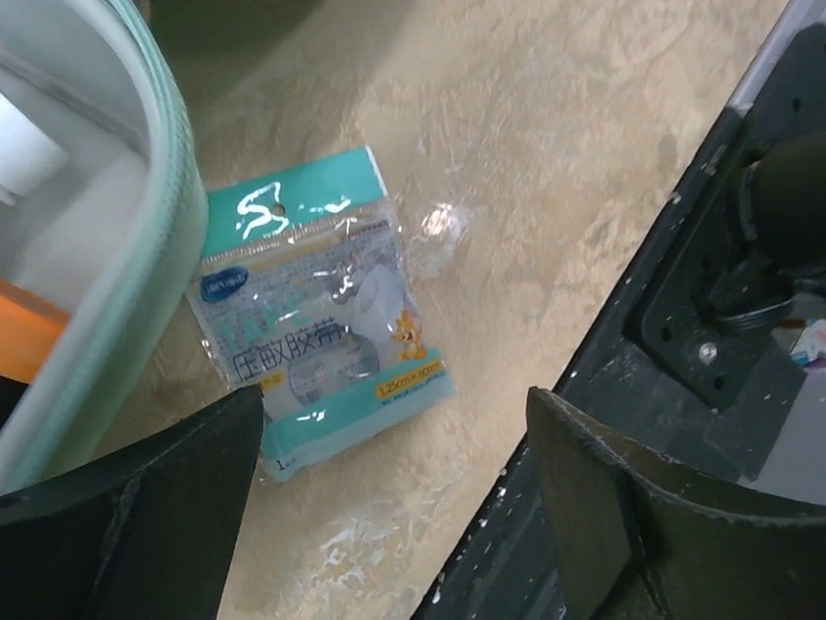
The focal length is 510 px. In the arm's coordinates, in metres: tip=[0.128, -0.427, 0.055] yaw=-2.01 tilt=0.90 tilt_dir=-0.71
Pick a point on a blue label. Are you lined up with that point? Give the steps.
Blue label: at (220, 284)
Spot straight below the gripper: (369, 385)
Error right in the image ≈ -0.049 m
Error up in the image ≈ 0.034 m
Image right, in the arm's axes = (cos(yaw), sin(yaw)) = (cos(-2.01), sin(-2.01)) = (-0.425, -0.905)
Image up, in the arm's axes = (-sin(yaw), cos(yaw)) = (0.905, -0.425)
Move = error right × image right + error up × image up = -0.049 × (-0.425, -0.905) + 0.034 × (0.905, -0.425) = (0.052, 0.030) m
New position = tip + move = (0.128, -0.427) + (0.052, 0.030) = (0.180, -0.397) m
Length of the move = √(0.052² + 0.030²) = 0.060 m
Lined up (within 0.02 m)? 0.060 ≥ 0.02, so no
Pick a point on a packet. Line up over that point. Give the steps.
Packet: at (305, 309)
Spot straight below the gripper: (369, 385)
Error right in the image ≈ -0.021 m
Error up in the image ≈ 0.026 m
Image right, in the arm's axes = (cos(yaw), sin(yaw)) = (cos(-2.01), sin(-2.01)) = (-0.425, -0.905)
Image up, in the arm's axes = (-sin(yaw), cos(yaw)) = (0.905, -0.425)
Move = error right × image right + error up × image up = -0.021 × (-0.425, -0.905) + 0.026 × (0.905, -0.425) = (0.032, 0.008) m
New position = tip + move = (0.128, -0.427) + (0.032, 0.008) = (0.160, -0.419) m
Length of the move = √(0.032² + 0.008²) = 0.033 m
Lined up before the move (within 0.02 m)? 0.033 ≥ 0.02, so no
